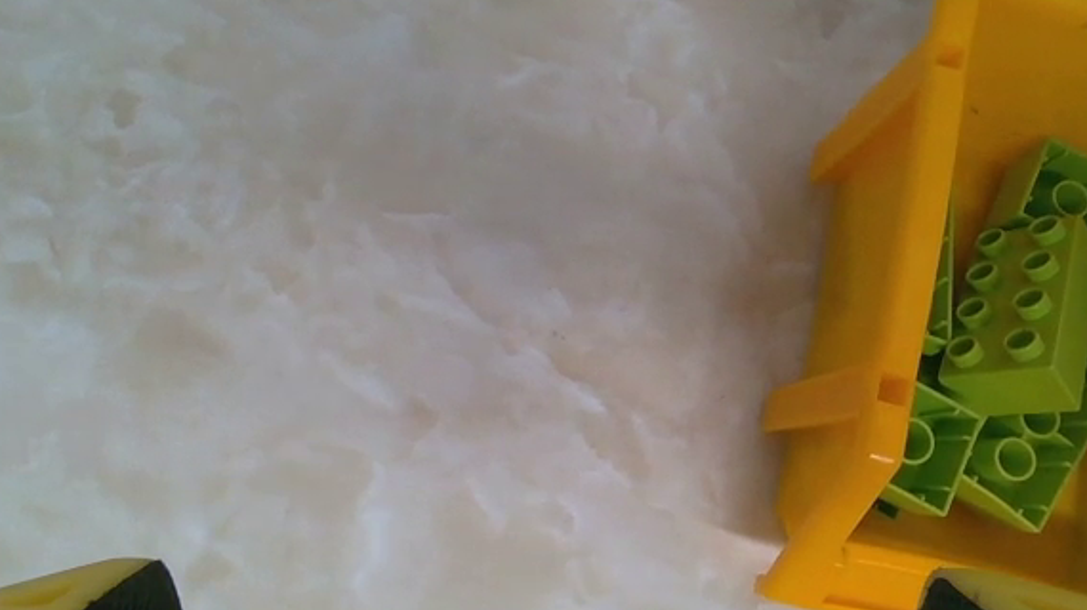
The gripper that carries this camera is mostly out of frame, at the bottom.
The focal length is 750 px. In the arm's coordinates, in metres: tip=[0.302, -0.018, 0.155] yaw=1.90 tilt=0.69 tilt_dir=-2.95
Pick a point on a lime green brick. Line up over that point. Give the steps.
Lime green brick: at (1023, 317)
Spot straight below the gripper: (490, 541)
Gap right in the image ≈ 0.151 m
Gap up in the image ≈ 0.066 m
Image right, in the arm's axes = (cos(yaw), sin(yaw)) = (cos(1.90), sin(1.90)) = (-0.323, 0.946)
Image up, in the arm's axes = (-sin(yaw), cos(yaw)) = (-0.946, -0.323)
Move = gap right × image right + gap up × image up = 0.151 × (-0.323, 0.946) + 0.066 × (-0.946, -0.323) = (-0.111, 0.122) m
New position = tip + move = (0.302, -0.018) + (-0.111, 0.122) = (0.191, 0.104) m
Length of the move = √((-0.111)² + 0.122²) = 0.165 m
Lined up to begin with (within 0.02 m)? 0.165 ≥ 0.02, so no
